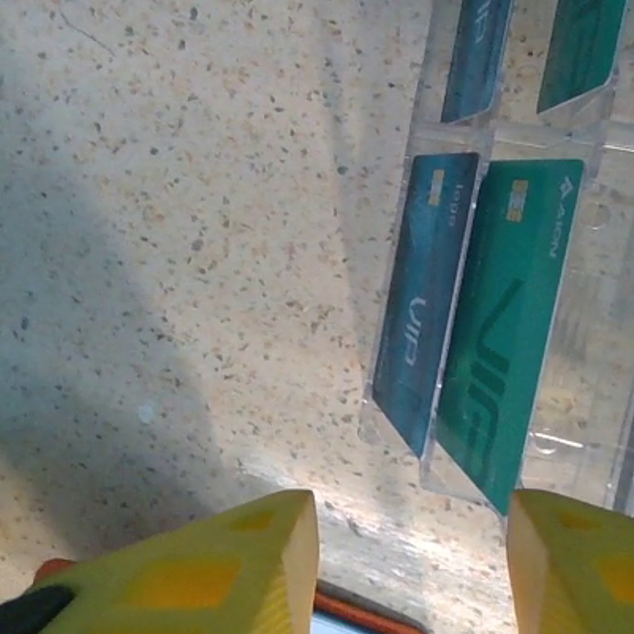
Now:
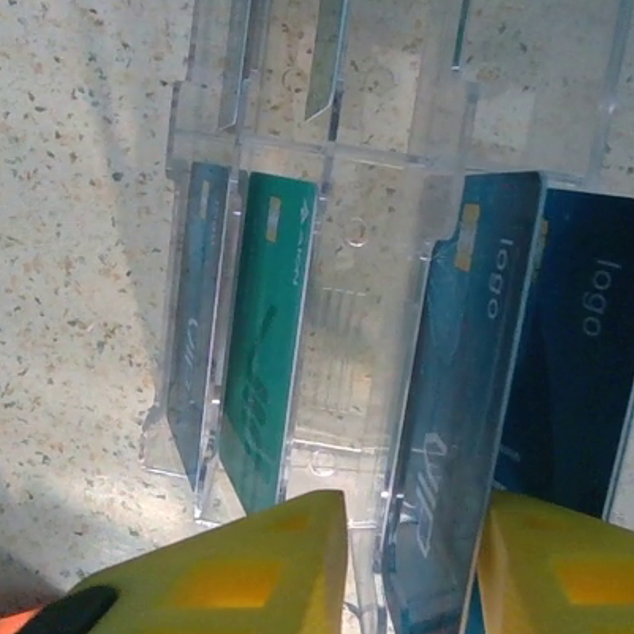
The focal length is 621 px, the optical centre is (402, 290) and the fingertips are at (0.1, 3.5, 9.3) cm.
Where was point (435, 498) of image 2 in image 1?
out of view
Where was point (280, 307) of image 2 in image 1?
[531, 280]
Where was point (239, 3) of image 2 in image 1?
[465, 11]
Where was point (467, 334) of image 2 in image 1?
out of view
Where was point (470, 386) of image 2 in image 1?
out of view
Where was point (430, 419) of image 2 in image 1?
out of view
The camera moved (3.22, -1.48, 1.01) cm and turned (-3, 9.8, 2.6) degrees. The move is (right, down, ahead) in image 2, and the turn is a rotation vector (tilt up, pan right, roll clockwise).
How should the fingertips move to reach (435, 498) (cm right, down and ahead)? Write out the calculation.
Match in image 1: out of view, so can't triangulate
Depth ≈ 10.1 cm
Right of the camera = (x − centre x) × depth ÷ focal length = (435 − 402) × 10.1 ÷ 621 = 0.5 cm
Down from the camera = (y − centre y) × depth ÷ focal length = (498 − 290) × 10.1 ÷ 621 = 3.4 cm
Offset = (right, down, depth) − fingertips = (0.5, 3.4, 10.1) − (0.1, 3.5, 9.3) = (0.4, -0.1, 0.8) cm
Between the fingers? maybe
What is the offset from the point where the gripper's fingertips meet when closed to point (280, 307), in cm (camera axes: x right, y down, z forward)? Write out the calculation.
Match in image 1: (531, 280)
Lens distortion: small
Without the rotation = (531, 280) rotated by (3, -9.8, -2.6) degrees = (422, 245)
Disparity in x = 422 − 280 = 142 px
Pixels from centre = 422 − 402 = 20 px
Depth = (focal length × move right − pixels from centre × move ahead) ÷ disparity = (621 × 3.22 − 20 × 1.01) ÷ 142 = (1999.62 − 20.2) ÷ 142 = 1979.42 ÷ 142 = 13.9 cm
Right of the camera = (x − centre x) × depth ÷ focal length = (280 − 402) × 13.9 ÷ 621 = -2.7 cm
Down from the camera = (y − centre y) × depth ÷ focal length = (307 − 290) × 13.9 ÷ 621 = 0.4 cm
Offset = (right, down, depth) − fingertips = (-2.7, 0.4, 13.9) − (0.1, 3.5, 9.3) = (-2.8, -3.1, 4.6) cm
Between the fingers? no
